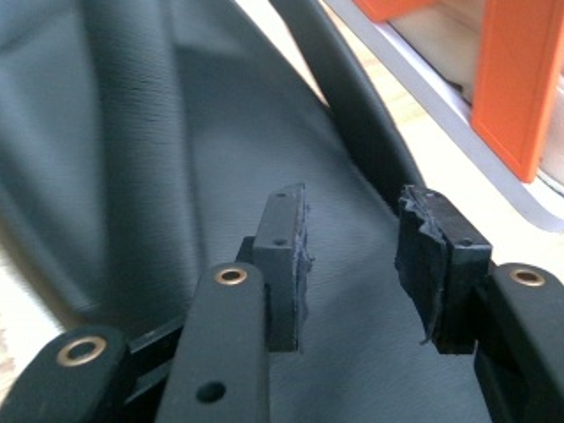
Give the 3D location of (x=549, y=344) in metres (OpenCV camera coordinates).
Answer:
(0.039, 0.019, 0.052)

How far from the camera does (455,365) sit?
4.89 inches

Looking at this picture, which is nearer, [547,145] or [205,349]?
[205,349]

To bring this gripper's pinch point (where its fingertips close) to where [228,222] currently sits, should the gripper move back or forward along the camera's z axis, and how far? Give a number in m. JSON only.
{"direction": "forward", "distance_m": 0.026}

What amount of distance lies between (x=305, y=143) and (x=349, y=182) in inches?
1.00

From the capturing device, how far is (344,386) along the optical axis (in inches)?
4.97

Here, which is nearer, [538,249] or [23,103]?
[23,103]

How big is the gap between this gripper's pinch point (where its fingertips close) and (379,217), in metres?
0.051

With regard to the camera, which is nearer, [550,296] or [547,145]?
[550,296]

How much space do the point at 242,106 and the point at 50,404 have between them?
13.5cm

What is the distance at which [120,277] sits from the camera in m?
0.104

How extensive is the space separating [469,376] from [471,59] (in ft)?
0.447

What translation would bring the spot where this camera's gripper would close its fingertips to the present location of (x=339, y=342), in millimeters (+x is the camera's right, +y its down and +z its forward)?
(0, 44, 21)

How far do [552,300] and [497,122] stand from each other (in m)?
0.123

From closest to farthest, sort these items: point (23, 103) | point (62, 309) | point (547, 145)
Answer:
point (62, 309) < point (23, 103) < point (547, 145)

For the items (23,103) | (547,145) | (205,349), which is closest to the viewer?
(205,349)

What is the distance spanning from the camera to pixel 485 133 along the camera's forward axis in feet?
0.548

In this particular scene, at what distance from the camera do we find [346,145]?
169 millimetres

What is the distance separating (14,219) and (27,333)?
3.5 cm

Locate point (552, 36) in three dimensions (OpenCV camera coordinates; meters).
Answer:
(0.098, -0.064, 0.130)

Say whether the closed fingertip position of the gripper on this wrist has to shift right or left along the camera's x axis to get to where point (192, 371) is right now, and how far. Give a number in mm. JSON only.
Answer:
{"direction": "left", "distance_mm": 32}

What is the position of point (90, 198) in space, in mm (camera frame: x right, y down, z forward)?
(-61, -4, 129)

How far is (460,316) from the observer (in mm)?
76

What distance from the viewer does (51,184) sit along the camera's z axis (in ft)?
0.420

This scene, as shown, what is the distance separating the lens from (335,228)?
14.9cm

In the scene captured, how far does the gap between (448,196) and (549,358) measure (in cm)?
12.6

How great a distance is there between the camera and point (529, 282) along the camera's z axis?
6.6cm
